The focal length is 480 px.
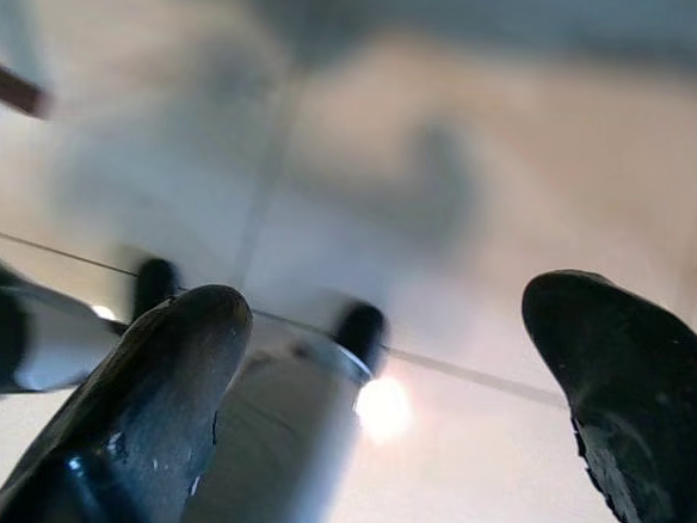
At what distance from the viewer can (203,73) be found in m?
0.78

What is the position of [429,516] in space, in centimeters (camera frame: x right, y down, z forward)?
(10.5, 33.2, 63.0)

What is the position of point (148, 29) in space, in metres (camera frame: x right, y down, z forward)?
(-0.343, -0.399, 0.814)

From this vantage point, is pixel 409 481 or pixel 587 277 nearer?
pixel 587 277

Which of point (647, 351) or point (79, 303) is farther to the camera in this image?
point (79, 303)

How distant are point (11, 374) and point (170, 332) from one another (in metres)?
0.36

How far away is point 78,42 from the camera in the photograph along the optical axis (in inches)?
31.85

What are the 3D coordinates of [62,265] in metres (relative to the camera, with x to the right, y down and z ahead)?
(-0.414, 0.006, 0.695)

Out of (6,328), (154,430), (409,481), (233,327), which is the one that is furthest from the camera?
(409,481)

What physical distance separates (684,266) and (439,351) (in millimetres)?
334

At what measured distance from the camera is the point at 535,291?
98 millimetres

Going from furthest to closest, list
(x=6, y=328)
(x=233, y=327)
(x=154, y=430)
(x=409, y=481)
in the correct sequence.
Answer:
1. (x=409, y=481)
2. (x=6, y=328)
3. (x=233, y=327)
4. (x=154, y=430)

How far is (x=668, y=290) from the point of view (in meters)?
0.61

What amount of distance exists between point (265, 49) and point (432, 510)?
0.72m

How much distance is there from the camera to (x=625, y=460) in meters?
0.07

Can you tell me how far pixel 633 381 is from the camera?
6.9 cm

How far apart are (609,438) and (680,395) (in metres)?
0.01

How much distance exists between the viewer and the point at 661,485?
0.06 metres

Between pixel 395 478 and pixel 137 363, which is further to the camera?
pixel 395 478

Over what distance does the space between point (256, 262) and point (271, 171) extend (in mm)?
134

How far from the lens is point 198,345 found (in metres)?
0.08

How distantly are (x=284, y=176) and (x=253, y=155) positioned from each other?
0.201ft

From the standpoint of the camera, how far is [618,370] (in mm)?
72
